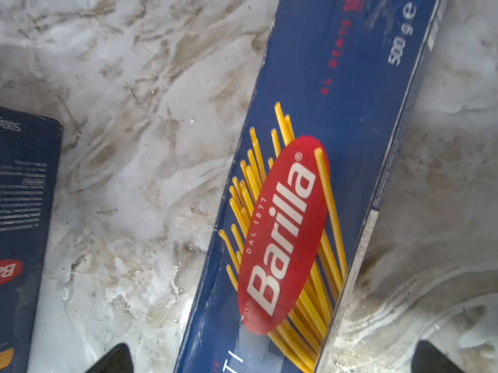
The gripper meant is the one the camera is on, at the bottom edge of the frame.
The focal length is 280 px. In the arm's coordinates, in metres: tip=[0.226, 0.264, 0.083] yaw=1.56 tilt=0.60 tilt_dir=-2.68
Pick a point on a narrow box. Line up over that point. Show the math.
Narrow box: pixel (334, 53)
Going straight down, the gripper lands at: (292, 328)
Error right in the image: about 0.018 m
Error up in the image: about 0.107 m
Image right, in the arm's axes = (cos(yaw), sin(yaw)) = (cos(1.56), sin(1.56)) = (0.011, 1.000)
Image up, in the arm's axes = (-sin(yaw), cos(yaw)) = (-1.000, 0.011)
Move = error right * image right + error up * image up = 0.018 * (0.011, 1.000) + 0.107 * (-1.000, 0.011) = (-0.107, 0.019) m
New position = tip + move = (0.226, 0.264) + (-0.107, 0.019) = (0.119, 0.283) m
Length of the move = sqrt((-0.107)^2 + 0.019^2) = 0.109 m
Already lined up (within 0.02 m)? 0.109 >= 0.02, so no
